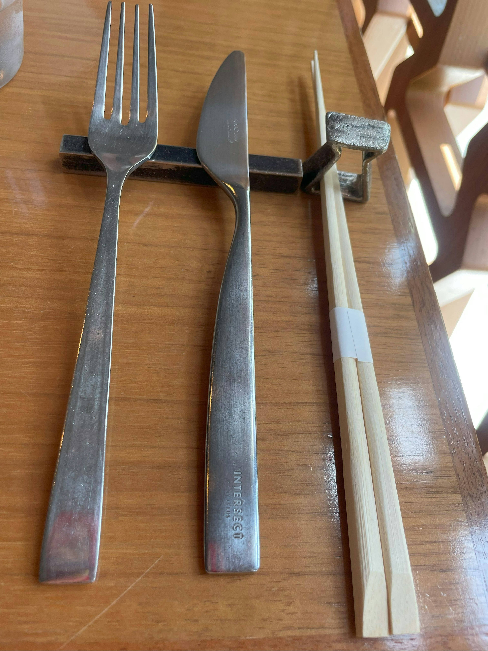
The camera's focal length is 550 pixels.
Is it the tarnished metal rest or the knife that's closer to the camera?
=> The knife
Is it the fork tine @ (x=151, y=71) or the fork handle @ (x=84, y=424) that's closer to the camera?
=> The fork handle
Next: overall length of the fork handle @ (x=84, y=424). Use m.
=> 0.120 metres
